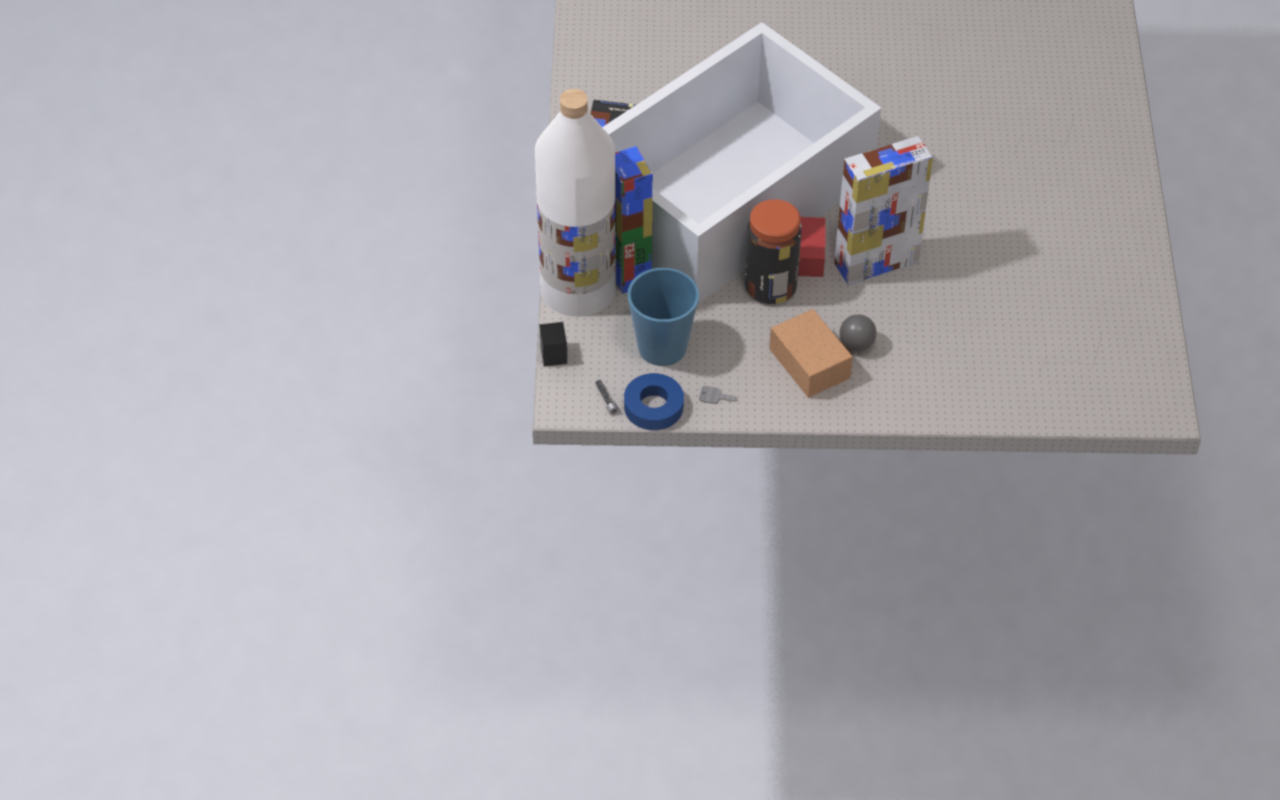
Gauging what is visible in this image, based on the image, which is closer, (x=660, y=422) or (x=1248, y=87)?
(x=660, y=422)

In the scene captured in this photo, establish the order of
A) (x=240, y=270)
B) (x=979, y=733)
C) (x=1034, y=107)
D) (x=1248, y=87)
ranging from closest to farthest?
(x=1034, y=107) < (x=979, y=733) < (x=240, y=270) < (x=1248, y=87)

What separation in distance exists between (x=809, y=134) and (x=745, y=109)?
3.64 inches

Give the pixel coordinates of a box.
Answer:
[882,209]

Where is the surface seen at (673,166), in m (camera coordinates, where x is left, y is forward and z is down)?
(-0.041, 3.088, -0.285)

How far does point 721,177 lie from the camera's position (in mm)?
3077

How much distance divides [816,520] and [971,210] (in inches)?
29.81

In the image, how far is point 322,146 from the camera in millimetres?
4138

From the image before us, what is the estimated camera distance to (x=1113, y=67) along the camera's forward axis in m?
3.20

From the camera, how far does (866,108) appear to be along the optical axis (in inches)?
117.59

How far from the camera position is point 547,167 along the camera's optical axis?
2.77 m

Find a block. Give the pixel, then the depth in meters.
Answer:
(812,247), 2.967 meters

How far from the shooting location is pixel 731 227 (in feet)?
9.52

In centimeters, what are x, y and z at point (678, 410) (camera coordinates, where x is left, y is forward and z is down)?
(-4.3, 283.2, 1.2)

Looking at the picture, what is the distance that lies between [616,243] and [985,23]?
65.4 cm

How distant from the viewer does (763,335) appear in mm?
2925

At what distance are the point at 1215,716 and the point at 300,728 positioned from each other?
1253 millimetres

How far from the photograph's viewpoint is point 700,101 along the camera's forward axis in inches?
120.49

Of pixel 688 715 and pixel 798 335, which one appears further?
pixel 688 715
